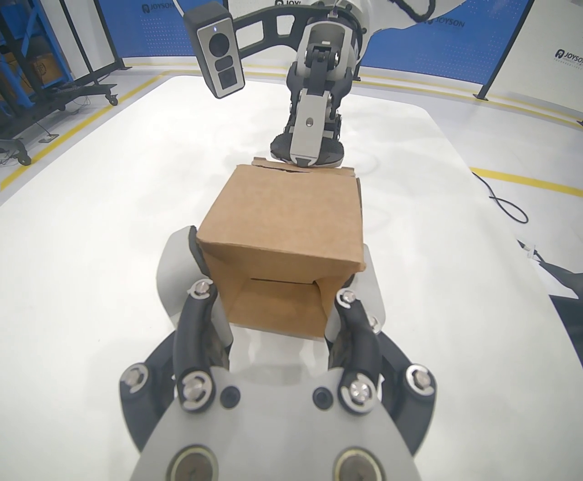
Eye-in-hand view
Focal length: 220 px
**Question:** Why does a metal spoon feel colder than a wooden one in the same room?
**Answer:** Metal conducts heat away from your skin faster than wood does, so it feels colder even at the same temperature.

**Question:** Compare the point at [507, 105] with the carton at [292, 215]: which one is closer to the camera? Reply in plain English.
**Answer:** The closer one is the carton at [292, 215].

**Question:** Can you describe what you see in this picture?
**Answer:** Your gripper is around a brown cardboard box on a white table, with another robotic arm on the far side of the box and blue and white panels in the background.

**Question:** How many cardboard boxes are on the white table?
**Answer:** There is one cardboard box on the table.

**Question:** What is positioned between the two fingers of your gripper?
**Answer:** A brown cardboard box is between your gripper's fingers.

